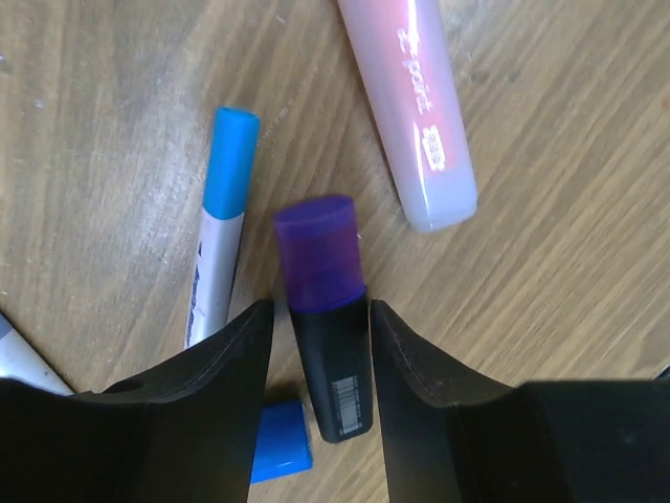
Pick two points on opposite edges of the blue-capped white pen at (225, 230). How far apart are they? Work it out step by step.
Physical size ~ 1.2 cm
Opposite edges: (201, 227), (240, 233)
Apparent size = sqrt((240 - 201)**2 + (233 - 227)**2) = 39 px
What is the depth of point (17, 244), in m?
0.129
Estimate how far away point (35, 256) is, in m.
0.131
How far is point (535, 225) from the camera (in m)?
0.149
